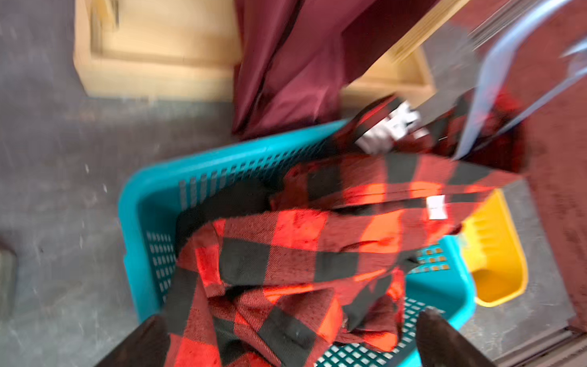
<question>What's farther from the viewpoint: the point at (x=215, y=30) or the point at (x=201, y=210)?</question>
<answer>point at (x=215, y=30)</answer>
<question>Work out which of the point at (x=236, y=220) and the point at (x=184, y=16) is closer to the camera.</question>
<answer>point at (x=236, y=220)</answer>
<question>Estimate how far from the lens the point at (x=270, y=227) is. Answer in centimetres.</question>
<answer>21.9</answer>
<question>Distance of the point at (x=162, y=188) from the lens in centimetres?</question>
<answer>24.6</answer>
<question>depth from camera for the point at (x=573, y=273)
Answer in centimetres.</question>
<answer>61.2</answer>
<question>I need the actual distance from the point at (x=215, y=30) to the point at (x=162, y=188), not the on-screen one. Answer in centimetres.</question>
<answer>28.8</answer>
